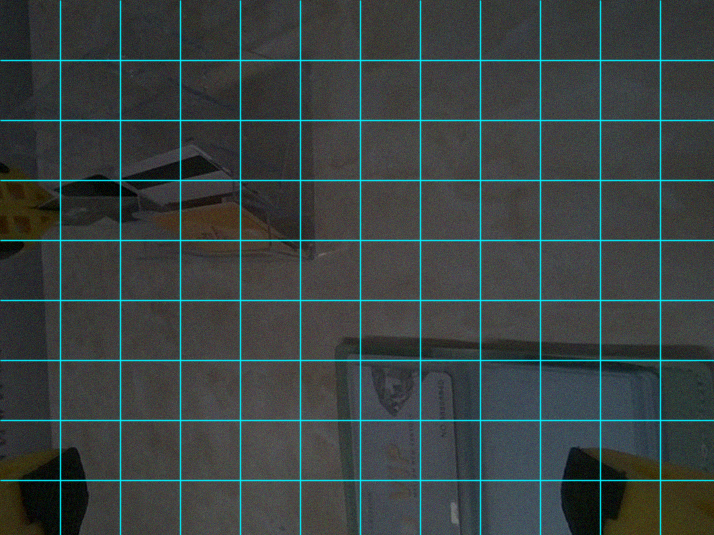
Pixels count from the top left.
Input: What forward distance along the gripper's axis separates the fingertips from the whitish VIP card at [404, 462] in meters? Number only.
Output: 0.101
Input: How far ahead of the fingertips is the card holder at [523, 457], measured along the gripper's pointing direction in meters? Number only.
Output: 0.073
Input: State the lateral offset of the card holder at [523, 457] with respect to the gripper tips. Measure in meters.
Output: right 0.077
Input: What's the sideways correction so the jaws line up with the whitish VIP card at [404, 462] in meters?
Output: right 0.038
